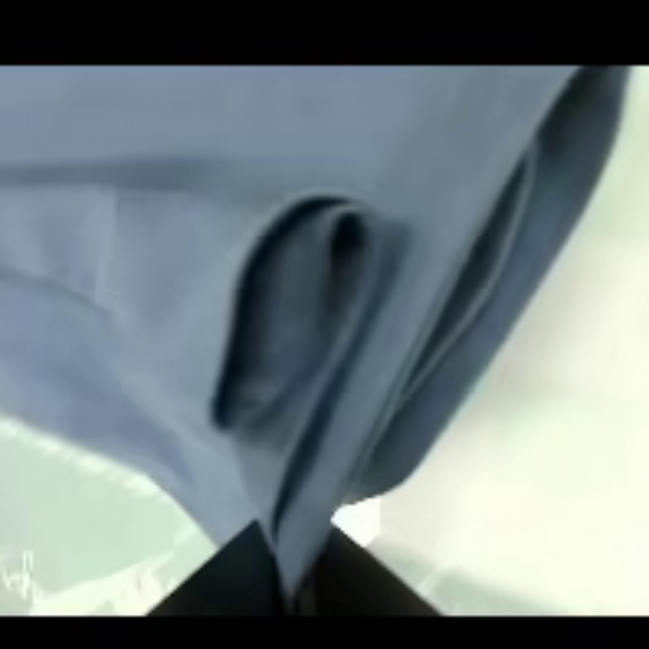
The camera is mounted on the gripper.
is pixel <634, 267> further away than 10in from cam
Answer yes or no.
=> no
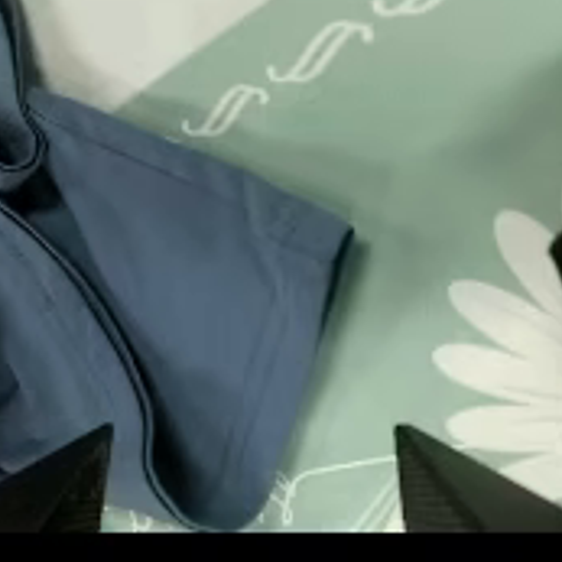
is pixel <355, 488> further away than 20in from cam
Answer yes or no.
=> no
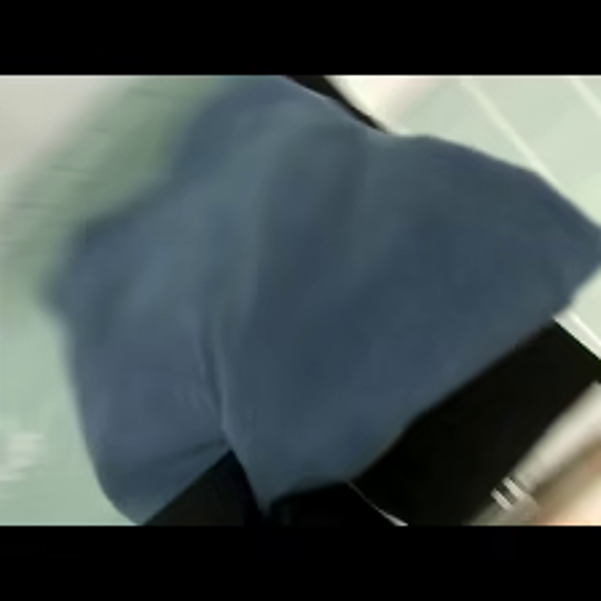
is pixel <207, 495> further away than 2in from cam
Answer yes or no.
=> yes
